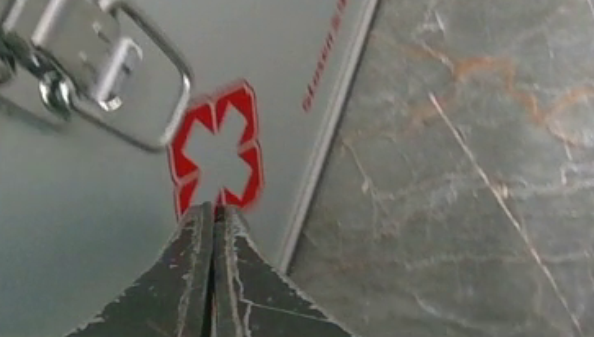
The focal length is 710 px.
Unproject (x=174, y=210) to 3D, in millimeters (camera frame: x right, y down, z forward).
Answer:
(-27, 9, 151)

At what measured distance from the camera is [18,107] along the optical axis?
4.42 inches

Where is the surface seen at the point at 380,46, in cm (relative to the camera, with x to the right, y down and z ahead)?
(2.5, -3.7, 21.9)

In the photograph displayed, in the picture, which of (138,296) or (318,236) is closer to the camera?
(138,296)

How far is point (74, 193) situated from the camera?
0.414 ft

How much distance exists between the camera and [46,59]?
11.1 centimetres

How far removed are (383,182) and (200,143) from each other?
6.3cm

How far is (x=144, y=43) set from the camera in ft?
0.429

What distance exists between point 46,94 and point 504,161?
0.389 feet

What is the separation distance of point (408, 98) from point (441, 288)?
5.6 centimetres

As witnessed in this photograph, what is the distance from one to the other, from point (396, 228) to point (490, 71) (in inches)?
1.98

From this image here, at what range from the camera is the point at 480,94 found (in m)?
0.197

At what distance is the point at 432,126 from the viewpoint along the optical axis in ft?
0.655

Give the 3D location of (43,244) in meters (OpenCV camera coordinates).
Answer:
(-0.045, 0.013, 0.122)

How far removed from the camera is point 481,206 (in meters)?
0.184

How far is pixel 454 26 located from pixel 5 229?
0.470ft

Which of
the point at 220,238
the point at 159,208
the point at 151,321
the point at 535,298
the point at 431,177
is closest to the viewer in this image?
the point at 151,321

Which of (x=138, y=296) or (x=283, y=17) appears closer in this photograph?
(x=138, y=296)

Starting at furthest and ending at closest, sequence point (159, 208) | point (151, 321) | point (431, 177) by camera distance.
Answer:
1. point (431, 177)
2. point (159, 208)
3. point (151, 321)

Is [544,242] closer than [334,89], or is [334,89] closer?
[544,242]

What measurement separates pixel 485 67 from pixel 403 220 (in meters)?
0.048

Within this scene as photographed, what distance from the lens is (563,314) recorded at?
166 millimetres

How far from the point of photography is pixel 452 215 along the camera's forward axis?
0.187 m
